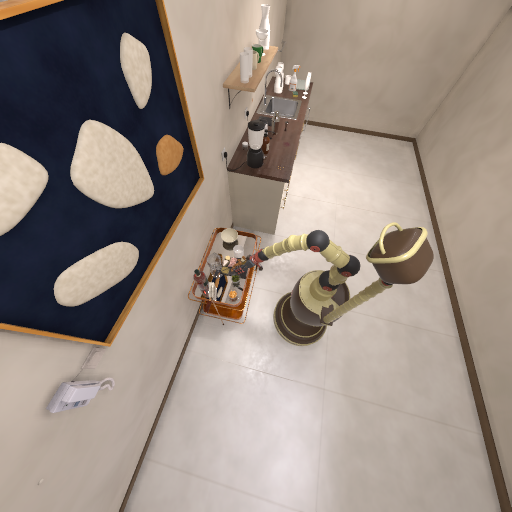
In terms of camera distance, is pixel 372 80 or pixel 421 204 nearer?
pixel 421 204

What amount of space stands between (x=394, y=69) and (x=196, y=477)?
18.179 feet

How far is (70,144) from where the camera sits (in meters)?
0.568

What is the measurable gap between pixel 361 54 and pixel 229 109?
2969 mm

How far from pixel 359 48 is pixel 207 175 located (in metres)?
3.503

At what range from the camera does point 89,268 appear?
2.302 feet

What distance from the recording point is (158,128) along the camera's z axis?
2.937ft

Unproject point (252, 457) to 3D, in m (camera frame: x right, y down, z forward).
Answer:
(-0.028, 1.617, 1.609)

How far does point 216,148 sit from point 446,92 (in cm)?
411.4

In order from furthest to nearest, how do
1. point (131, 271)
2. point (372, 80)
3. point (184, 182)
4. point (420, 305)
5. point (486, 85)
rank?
point (372, 80), point (486, 85), point (420, 305), point (184, 182), point (131, 271)

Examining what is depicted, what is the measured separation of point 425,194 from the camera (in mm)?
3168

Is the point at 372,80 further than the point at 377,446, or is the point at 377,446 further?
the point at 372,80

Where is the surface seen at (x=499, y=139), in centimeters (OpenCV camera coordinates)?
(267.1, -127.8, 220.0)

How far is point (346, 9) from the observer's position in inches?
108.62

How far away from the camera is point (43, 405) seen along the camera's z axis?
0.685 m

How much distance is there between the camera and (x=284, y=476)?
1.562m

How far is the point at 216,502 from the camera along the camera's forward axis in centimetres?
148.3

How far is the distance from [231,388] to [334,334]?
1145 millimetres

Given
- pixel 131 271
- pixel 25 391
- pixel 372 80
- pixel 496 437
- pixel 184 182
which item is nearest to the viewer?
pixel 25 391

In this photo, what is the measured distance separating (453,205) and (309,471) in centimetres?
334.2

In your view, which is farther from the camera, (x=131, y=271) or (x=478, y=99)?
(x=478, y=99)

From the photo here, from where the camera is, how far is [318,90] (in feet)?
11.745

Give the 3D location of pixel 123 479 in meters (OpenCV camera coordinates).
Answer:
(-0.898, 1.514, 1.358)
